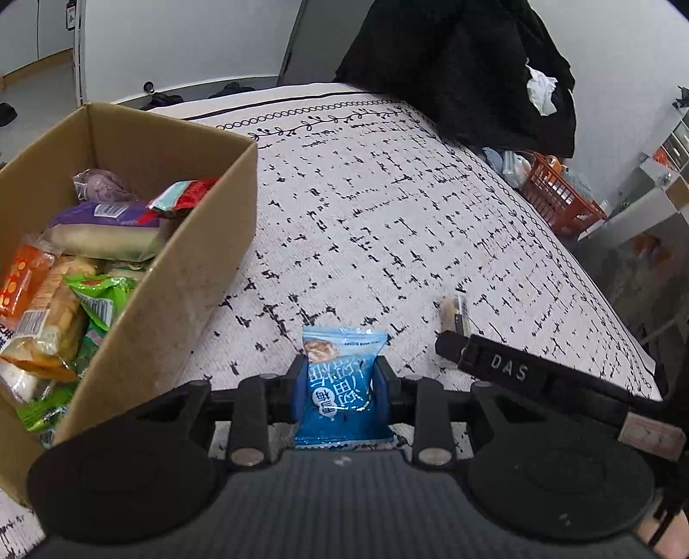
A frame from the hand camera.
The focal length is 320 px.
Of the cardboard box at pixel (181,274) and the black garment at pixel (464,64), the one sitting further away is the black garment.
